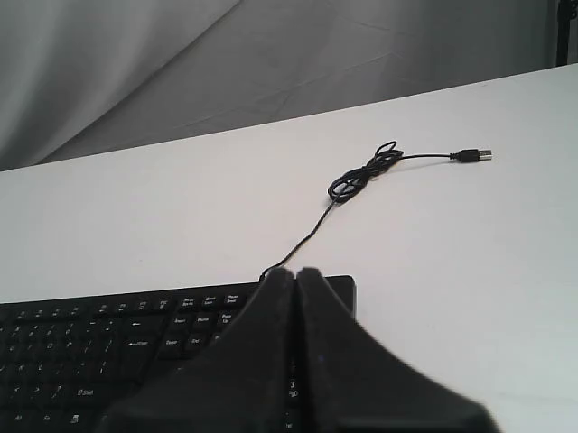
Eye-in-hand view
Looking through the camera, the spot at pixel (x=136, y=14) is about 108.8cm away.
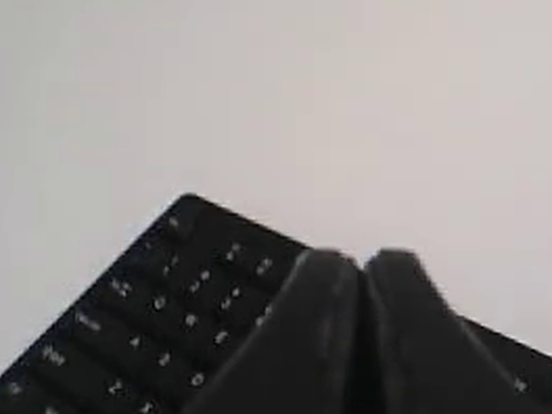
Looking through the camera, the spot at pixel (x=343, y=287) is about 10.5cm away.
